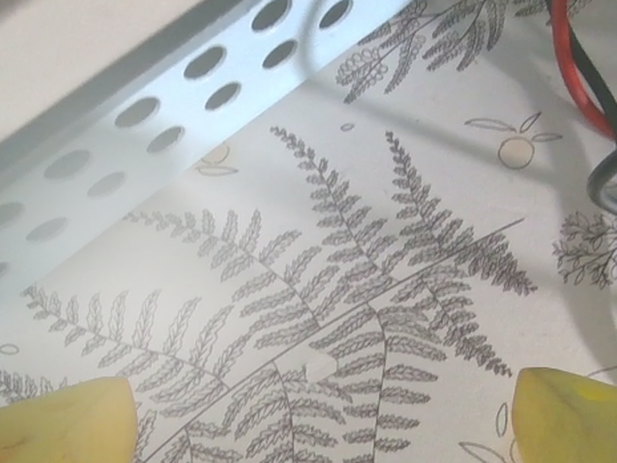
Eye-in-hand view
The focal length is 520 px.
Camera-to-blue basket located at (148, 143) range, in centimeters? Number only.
10.0
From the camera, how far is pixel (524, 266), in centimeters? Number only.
11.7
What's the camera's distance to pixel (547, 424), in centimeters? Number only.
8.0
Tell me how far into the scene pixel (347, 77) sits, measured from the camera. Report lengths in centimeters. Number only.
12.9
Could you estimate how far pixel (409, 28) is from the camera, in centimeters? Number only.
13.0
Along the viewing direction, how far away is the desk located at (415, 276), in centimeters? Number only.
11.9
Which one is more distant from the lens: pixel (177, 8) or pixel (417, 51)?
pixel (417, 51)
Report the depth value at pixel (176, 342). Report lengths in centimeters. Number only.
12.1
